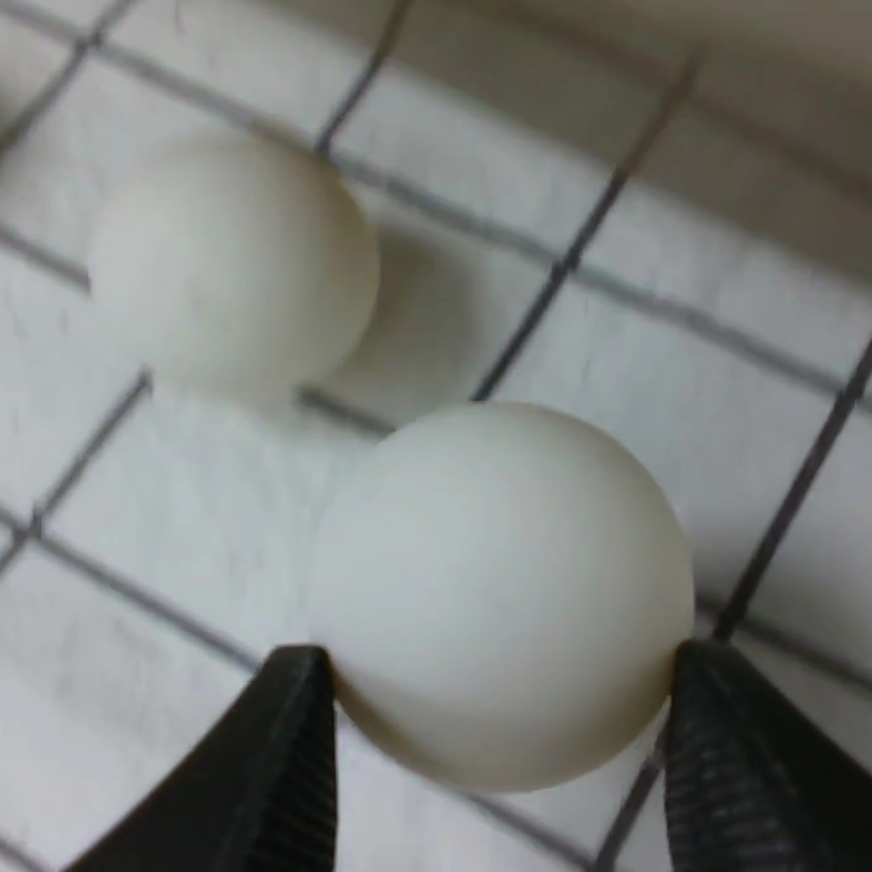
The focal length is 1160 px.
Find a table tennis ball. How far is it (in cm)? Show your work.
Location: (502, 573)
Edge pixels: (502, 405), (502, 790)
Apparent size = 790 - 405 = 385 px
Real size ~ 3.8 cm
Distance = focal length * real size / apparent size = 1160 * 3.8 / 385 = 11.4 cm
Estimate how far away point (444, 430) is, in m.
0.12
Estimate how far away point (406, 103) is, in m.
0.20
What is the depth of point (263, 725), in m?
0.10
